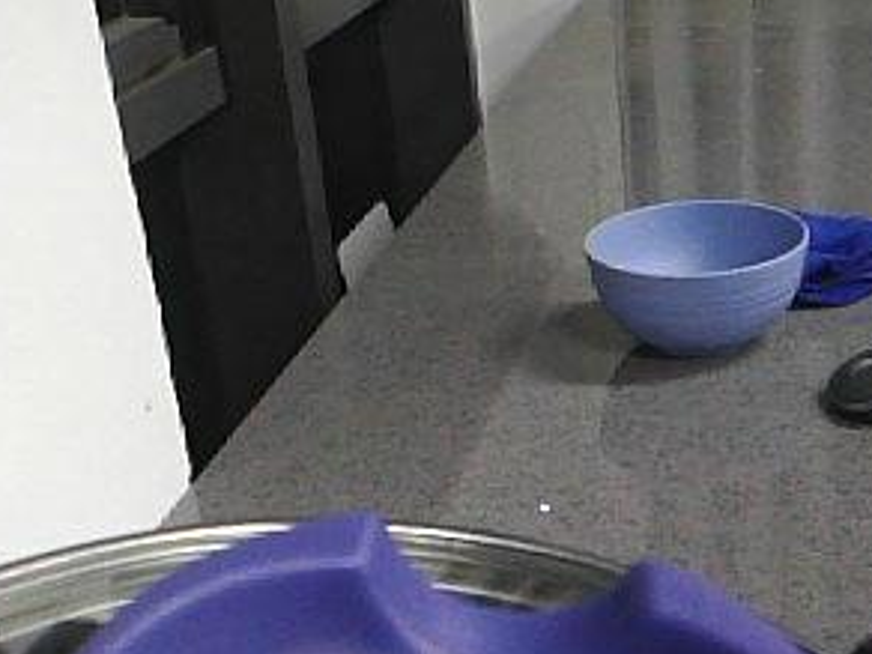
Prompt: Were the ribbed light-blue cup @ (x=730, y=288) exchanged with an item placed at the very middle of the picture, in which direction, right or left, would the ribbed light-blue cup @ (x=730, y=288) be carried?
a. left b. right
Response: a

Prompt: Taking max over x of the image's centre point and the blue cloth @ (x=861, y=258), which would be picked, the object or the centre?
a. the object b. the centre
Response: a

